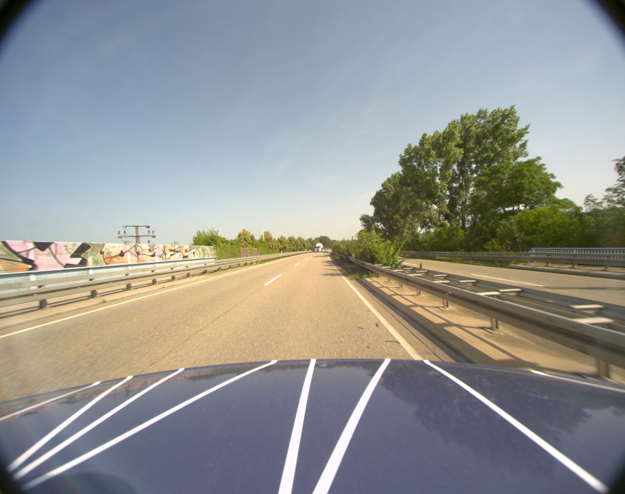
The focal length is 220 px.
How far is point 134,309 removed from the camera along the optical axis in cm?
655

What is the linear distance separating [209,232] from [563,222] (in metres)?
30.8

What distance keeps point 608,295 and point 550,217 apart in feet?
47.1

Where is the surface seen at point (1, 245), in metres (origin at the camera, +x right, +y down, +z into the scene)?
(-10.21, -0.04, 7.27)

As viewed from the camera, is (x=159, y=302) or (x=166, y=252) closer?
(x=159, y=302)

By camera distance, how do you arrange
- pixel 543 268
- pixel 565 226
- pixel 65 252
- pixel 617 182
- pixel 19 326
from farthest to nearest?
pixel 617 182, pixel 565 226, pixel 543 268, pixel 65 252, pixel 19 326

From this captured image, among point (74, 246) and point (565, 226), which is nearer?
point (74, 246)

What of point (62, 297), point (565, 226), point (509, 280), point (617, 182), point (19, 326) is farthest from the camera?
point (617, 182)

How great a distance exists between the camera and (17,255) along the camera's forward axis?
24.9ft

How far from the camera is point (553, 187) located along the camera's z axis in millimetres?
22230

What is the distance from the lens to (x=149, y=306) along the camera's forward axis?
681 centimetres

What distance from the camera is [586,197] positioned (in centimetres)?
1443

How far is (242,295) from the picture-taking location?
26.6 ft

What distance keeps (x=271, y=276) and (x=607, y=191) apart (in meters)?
27.9

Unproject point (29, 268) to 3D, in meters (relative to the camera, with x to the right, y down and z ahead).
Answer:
(-10.07, 0.77, 7.85)

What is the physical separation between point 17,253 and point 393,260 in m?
14.7

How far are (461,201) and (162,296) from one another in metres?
41.3

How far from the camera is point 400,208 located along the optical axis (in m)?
66.0

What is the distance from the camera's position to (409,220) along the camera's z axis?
64958 millimetres

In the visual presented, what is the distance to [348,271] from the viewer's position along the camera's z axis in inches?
554

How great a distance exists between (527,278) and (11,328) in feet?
62.2

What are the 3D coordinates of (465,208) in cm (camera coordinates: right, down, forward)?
(2491, -625, 3583)

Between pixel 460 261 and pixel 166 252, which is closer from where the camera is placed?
pixel 166 252
